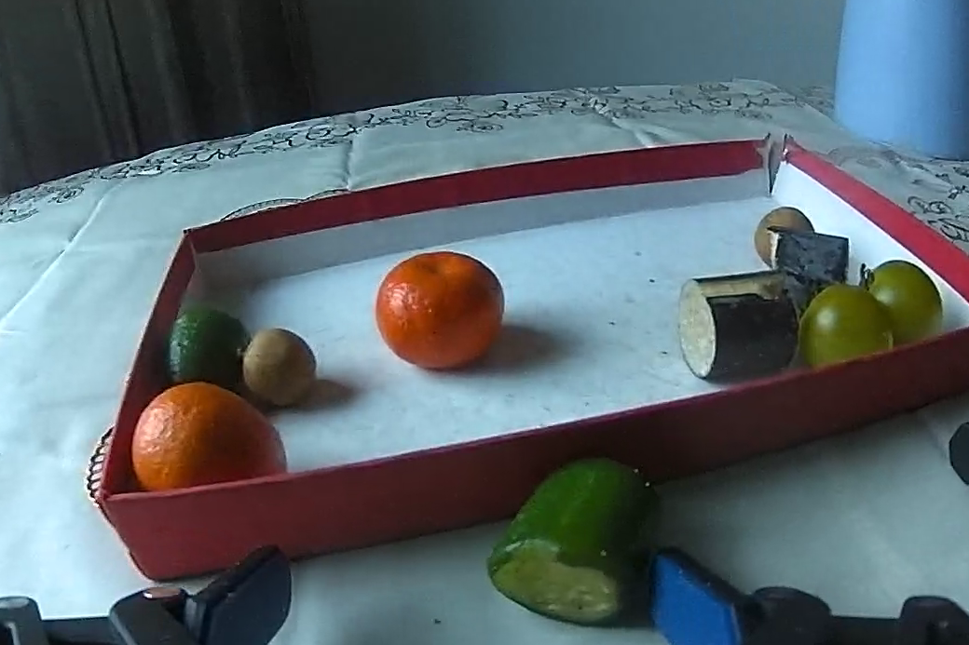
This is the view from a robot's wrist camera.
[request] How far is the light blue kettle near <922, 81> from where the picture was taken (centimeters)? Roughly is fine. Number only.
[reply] 42
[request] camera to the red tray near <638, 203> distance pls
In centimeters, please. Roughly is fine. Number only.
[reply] 34
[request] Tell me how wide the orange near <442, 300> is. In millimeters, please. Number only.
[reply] 43
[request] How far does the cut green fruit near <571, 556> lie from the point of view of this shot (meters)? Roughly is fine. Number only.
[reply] 0.14
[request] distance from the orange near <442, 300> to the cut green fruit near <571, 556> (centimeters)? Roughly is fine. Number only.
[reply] 11
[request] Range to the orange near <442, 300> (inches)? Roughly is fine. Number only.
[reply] 9
